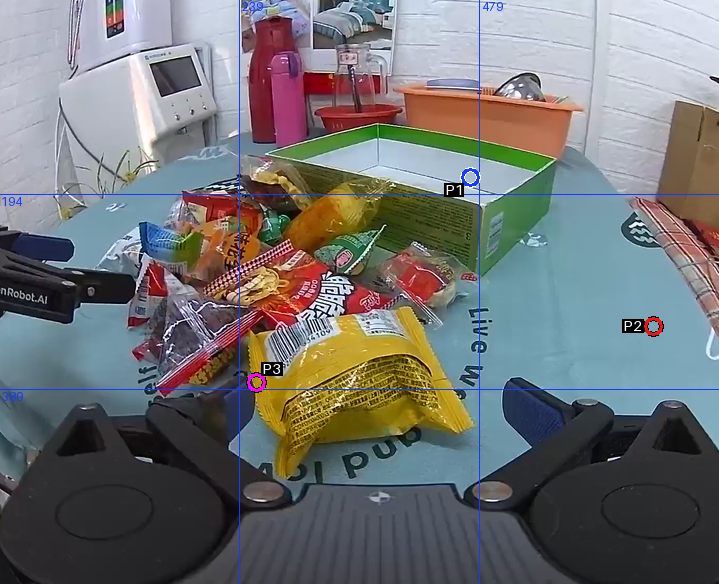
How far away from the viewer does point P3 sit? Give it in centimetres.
~19.2 centimeters
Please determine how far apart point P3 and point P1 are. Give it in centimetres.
~40.3 centimeters
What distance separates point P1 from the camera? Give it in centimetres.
~48.3 centimeters
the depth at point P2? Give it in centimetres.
~24.4 centimeters
